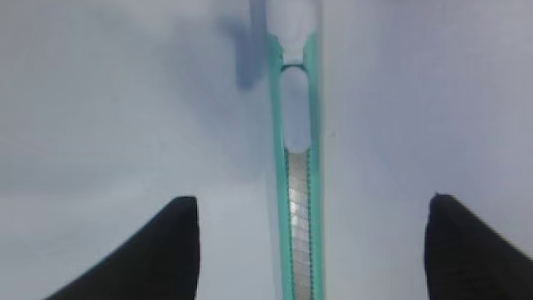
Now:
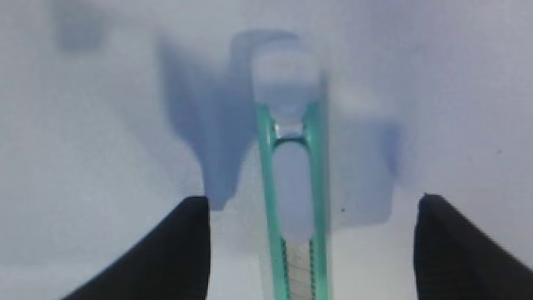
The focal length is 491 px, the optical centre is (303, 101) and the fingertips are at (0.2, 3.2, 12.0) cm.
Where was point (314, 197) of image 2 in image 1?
[311, 114]
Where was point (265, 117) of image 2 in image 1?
[274, 46]
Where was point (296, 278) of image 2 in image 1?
[295, 176]
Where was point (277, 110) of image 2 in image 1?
[284, 40]
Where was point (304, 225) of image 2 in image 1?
[303, 137]
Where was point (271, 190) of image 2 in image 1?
[278, 107]
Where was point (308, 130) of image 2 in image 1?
[307, 58]
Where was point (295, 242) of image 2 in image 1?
[296, 151]
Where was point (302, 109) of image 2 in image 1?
[303, 40]
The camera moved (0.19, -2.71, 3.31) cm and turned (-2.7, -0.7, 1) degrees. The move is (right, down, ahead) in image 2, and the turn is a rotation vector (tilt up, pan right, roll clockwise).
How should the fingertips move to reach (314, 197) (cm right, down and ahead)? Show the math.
In image 1: (311, 114)
Lens distortion: small
Corrected for the turn = (311, 114) rotated by (2.7, 0.7, -1) degrees = (317, 91)
Disparity in y = 91 - 197 = -106 px
Pixels from centre = 91 - 101 = -10 px
Depth = (focal length * move down - pixels from centre * move ahead) / disparity = (491 * (-2.71) - (-10) * 3.31) / (-106) = (-1330.61 - (-33.1)) / (-106) = -1297.51 / (-106) = 12.2 cm
Right of the camera = (x - centre x) * depth / focal length = (314 - 303) * 12.2 / 491 = 0.3 cm
Down from the camera = (y - centre y) * depth / focal length = (197 - 101) * 12.2 / 491 = 2.4 cm
From the fingertips = (right, down, depth) - fingertips = (0.3, 2.4, 12.2) - (0.2, 3.2, 12.0) = (0.1, -0.8, 0.2) cm
Would the fingertips close on that exact spot? maybe
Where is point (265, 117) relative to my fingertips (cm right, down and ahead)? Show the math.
In image 1: (274, 46)
Lens distortion: small
Corrected for the turn = (274, 46) rotated by (2.7, 0.7, -1) degrees = (279, 23)
Disparity in y = 23 - 117 = -94 px
Pixels from centre = 23 - 101 = -78 px
Depth = (focal length * move down - pixels from centre * move ahead) / disparity = (491 * (-2.71) - (-78) * 3.31) / (-94) = (-1330.61 - (-258.18)) / (-94) = -1072.43 / (-94) = 11.4 cm
Right of the camera = (x - centre x) * depth / focal length = (265 - 303) * 11.4 / 491 = -0.9 cm
Down from the camera = (y - centre y) * depth / focal length = (117 - 101) * 11.4 / 491 = 0.4 cm
From the fingertips = (right, down, depth) - fingertips = (-0.9, 0.4, 11.4) - (0.2, 3.2, 12.0) = (-1.1, -2.8, -0.6) cm
Would the fingertips close on that exact spot? no
